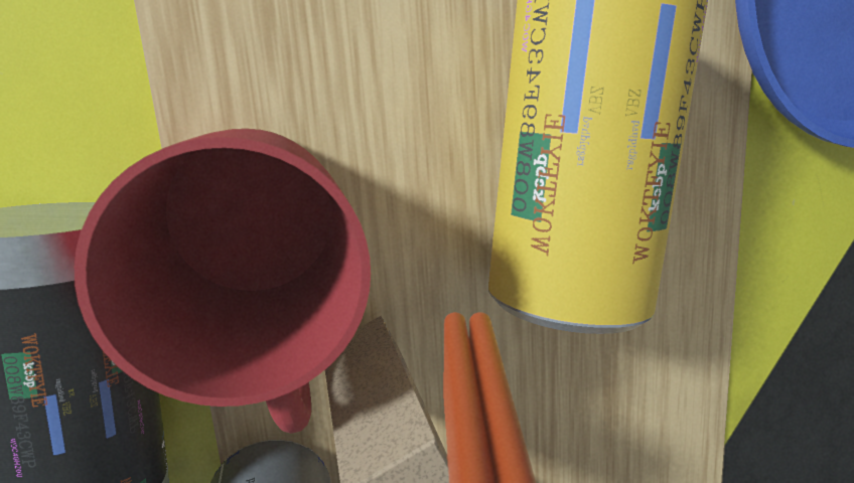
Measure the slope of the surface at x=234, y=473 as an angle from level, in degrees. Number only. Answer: 90
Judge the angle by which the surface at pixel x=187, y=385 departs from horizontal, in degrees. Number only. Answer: 90
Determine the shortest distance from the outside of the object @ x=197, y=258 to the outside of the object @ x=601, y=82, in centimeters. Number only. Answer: 5.8
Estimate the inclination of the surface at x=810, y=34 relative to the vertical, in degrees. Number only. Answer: 90
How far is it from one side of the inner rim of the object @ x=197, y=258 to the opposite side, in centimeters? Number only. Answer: 6.6
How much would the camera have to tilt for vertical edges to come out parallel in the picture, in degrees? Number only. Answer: 71
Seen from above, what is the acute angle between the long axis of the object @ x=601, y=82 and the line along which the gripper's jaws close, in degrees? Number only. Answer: 86
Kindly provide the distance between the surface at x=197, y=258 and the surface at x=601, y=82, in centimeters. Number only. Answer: 16.2
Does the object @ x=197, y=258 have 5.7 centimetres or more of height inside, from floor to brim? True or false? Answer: true
